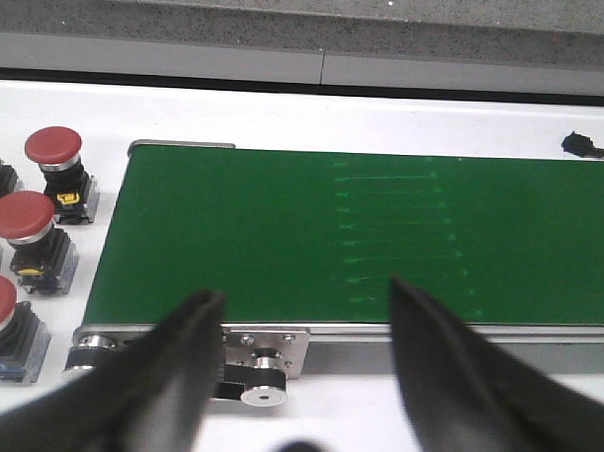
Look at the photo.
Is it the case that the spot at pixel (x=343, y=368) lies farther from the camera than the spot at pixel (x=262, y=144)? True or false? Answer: False.
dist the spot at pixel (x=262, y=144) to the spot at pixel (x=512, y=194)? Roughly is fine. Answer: roughly 237 millimetres
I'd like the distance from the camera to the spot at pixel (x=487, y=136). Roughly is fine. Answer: Around 517 millimetres.
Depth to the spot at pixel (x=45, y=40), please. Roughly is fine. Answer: 484 millimetres or so.
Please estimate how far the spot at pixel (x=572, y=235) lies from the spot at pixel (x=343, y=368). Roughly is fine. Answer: Around 187 millimetres, point to point.
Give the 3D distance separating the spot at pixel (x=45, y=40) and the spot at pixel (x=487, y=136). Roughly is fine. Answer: That's roughly 465 millimetres.
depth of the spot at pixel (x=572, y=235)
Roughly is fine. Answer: Looks like 344 millimetres.
